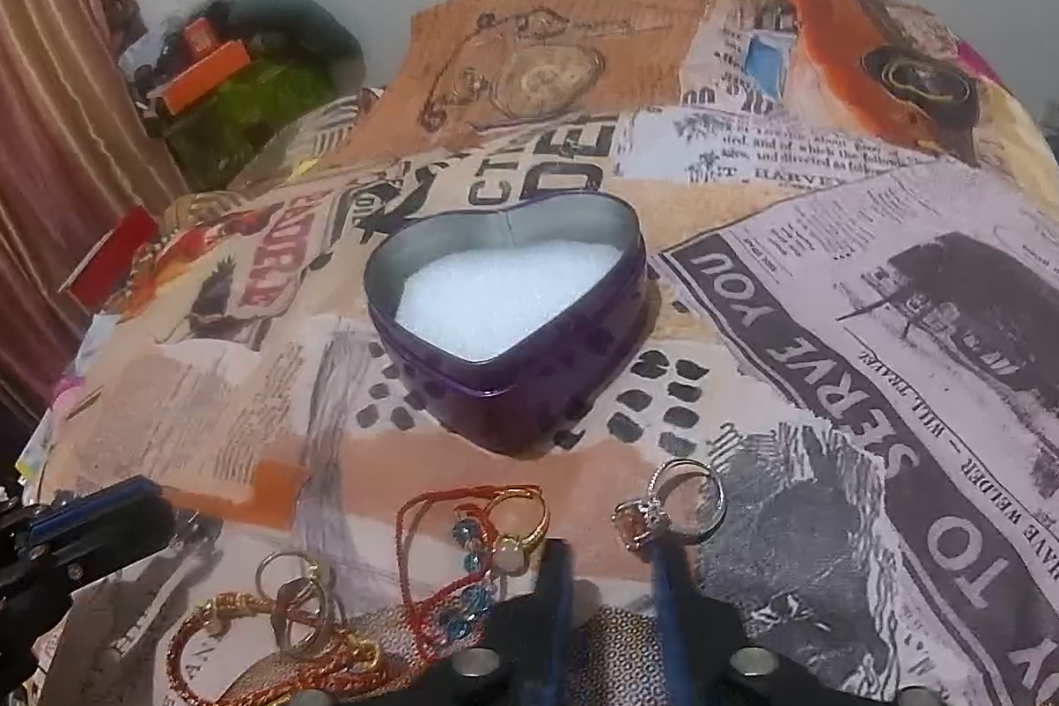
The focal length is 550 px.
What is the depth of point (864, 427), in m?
0.14
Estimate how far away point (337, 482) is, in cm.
15.3
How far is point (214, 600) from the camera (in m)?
0.13
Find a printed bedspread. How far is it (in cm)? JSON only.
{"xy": [1010, 512], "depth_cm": 11.4}
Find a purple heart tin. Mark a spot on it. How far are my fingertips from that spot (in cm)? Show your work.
Where the fingertips would meet: pixel (608, 575), depth ~ 12.9 cm
Purple heart tin: pixel (506, 401), depth ~ 14.6 cm
Ahead = object depth - fingertip depth = 14.6 - 12.9 = 1.7 cm
Right of the fingertips ~ -2.7 cm
Down from the fingertips ~ -4.3 cm
Total distance = sqrt(ahead**2 + right**2 + down**2) = sqrt(1.7**2 + (-2.7)**2 + (-4.3)**2) = 5.4 cm
